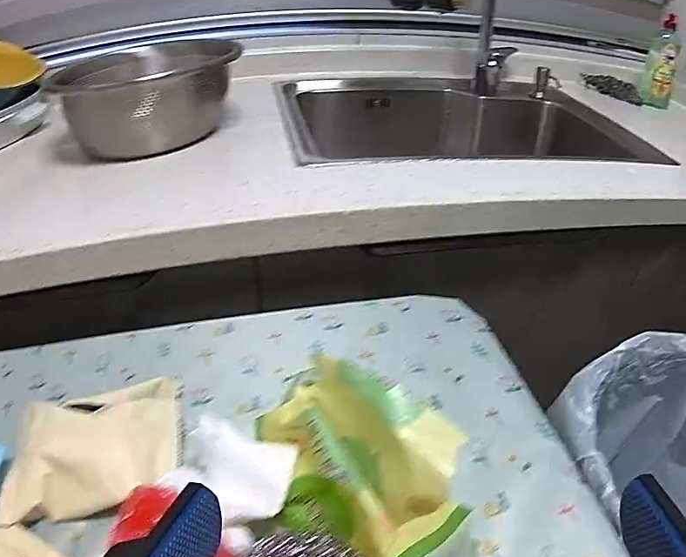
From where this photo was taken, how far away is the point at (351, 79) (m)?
About 0.954 meters.
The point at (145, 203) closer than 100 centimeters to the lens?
Yes.
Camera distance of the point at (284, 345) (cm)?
About 45.0 centimeters.
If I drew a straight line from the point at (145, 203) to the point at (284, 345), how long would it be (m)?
About 0.222 meters.
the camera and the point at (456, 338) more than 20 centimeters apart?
Yes.
